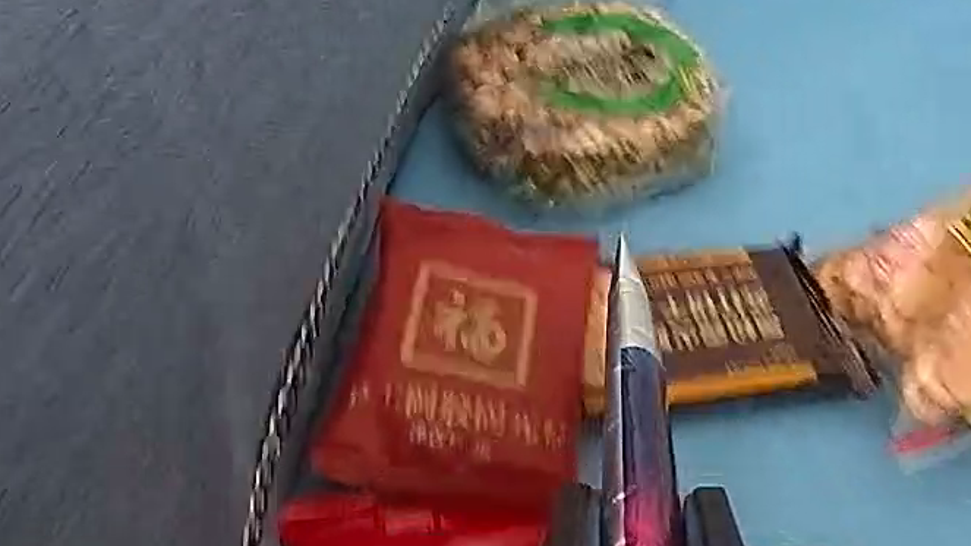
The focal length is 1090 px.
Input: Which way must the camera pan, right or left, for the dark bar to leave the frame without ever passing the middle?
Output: Left
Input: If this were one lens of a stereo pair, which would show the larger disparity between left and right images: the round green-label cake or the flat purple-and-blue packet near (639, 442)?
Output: The flat purple-and-blue packet
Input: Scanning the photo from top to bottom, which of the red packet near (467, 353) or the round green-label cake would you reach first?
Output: The round green-label cake
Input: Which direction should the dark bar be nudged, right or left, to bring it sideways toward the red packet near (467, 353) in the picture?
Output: Left
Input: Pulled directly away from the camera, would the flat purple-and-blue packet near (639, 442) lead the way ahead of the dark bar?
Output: No
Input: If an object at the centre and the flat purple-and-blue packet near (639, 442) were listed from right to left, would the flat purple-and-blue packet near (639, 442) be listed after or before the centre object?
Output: Before
